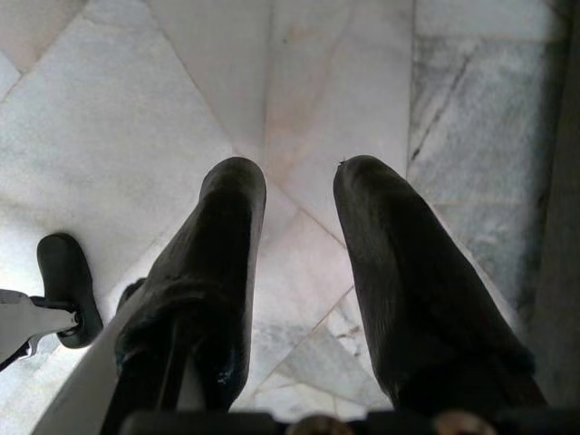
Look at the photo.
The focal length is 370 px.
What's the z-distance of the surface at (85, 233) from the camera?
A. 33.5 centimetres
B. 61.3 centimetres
B. 61.3 centimetres
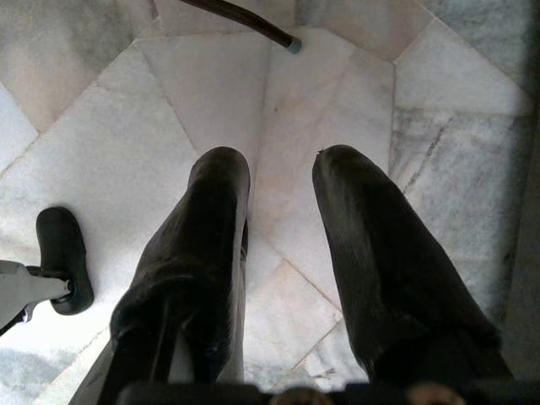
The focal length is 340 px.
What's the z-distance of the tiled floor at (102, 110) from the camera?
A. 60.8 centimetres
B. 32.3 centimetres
A. 60.8 centimetres
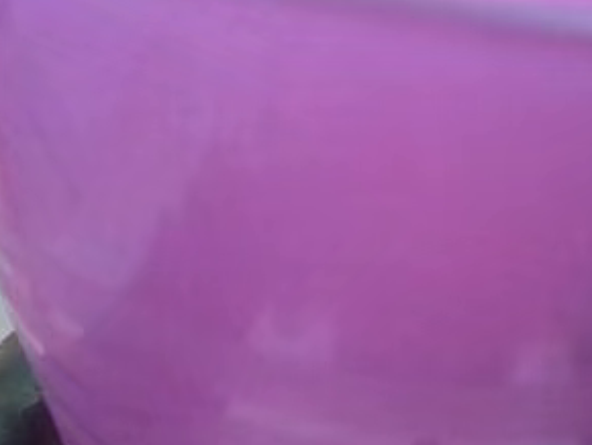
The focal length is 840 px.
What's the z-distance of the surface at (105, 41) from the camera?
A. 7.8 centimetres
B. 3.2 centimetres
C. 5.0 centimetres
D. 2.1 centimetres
C. 5.0 centimetres
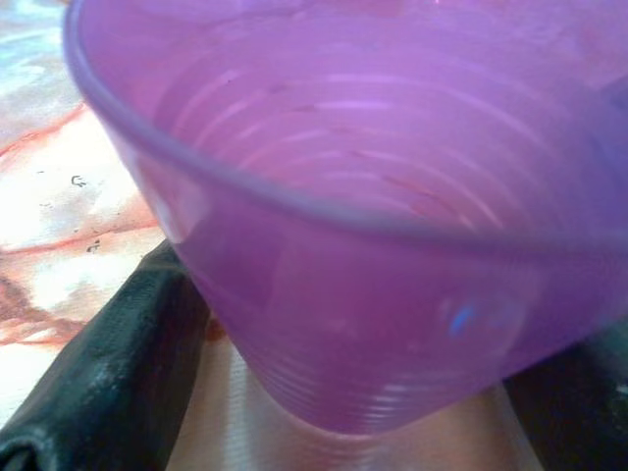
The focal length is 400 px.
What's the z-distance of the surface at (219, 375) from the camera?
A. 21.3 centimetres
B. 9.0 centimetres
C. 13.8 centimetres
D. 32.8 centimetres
B. 9.0 centimetres
